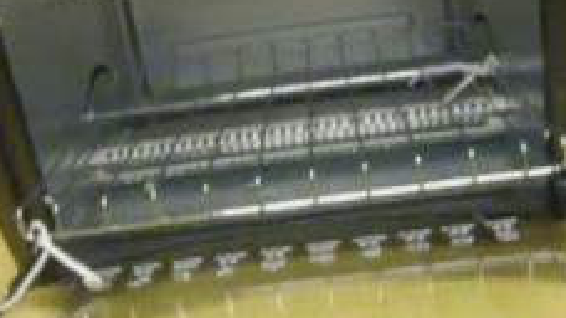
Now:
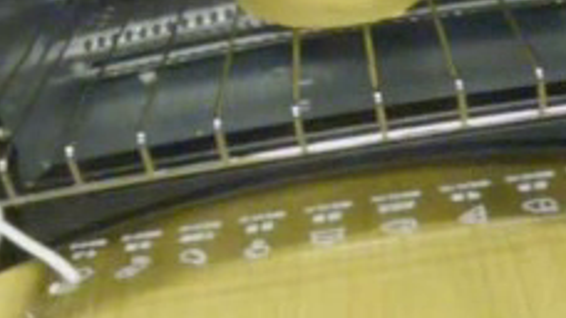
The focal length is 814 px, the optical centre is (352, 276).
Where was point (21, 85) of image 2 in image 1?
[56, 180]
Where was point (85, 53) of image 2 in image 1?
[105, 162]
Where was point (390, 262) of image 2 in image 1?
[321, 303]
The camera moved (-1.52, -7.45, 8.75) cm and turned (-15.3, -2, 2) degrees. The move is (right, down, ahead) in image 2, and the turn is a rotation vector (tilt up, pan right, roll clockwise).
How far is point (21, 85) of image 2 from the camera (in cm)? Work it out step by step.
Match in image 1: (56, 180)
Lens distortion: too large to triangulate
Estimated depth ≈ 26.1 cm
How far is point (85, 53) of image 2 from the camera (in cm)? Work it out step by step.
Match in image 1: (105, 162)
Lens distortion: too large to triangulate
Estimated depth ≈ 30.6 cm
